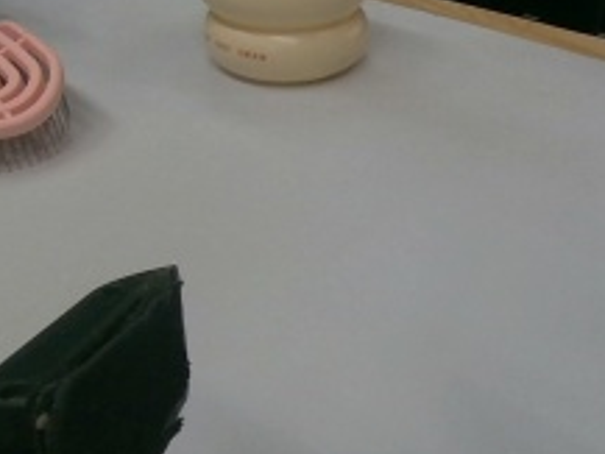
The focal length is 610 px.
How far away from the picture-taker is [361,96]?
36.0cm

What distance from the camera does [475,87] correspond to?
36.5 cm

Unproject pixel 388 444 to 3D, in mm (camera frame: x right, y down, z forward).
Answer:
(26, 65, 177)

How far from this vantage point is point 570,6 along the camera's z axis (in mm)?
1726

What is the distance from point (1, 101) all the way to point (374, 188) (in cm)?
17.7

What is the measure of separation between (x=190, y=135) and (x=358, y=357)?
174 mm

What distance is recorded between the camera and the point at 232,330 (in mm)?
217

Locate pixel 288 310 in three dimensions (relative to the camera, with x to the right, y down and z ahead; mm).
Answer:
(-4, 31, 224)

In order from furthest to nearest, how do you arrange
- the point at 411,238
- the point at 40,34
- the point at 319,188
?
the point at 40,34, the point at 319,188, the point at 411,238

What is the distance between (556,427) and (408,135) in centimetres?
18.4

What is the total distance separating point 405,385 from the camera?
0.19 metres

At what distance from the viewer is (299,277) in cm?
23.7

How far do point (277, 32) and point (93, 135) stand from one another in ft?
0.37

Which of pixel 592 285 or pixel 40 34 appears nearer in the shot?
pixel 592 285

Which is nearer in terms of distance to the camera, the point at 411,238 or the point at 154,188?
the point at 411,238

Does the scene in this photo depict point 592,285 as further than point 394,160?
No

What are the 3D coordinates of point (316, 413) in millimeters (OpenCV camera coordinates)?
(5, 58, 187)

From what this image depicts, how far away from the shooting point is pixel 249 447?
18.0 centimetres

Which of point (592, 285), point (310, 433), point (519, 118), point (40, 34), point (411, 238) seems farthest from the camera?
point (40, 34)

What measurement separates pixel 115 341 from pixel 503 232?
0.691 ft

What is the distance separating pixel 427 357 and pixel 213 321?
0.08 meters

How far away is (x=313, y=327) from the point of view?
216mm

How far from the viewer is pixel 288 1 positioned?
0.34 meters
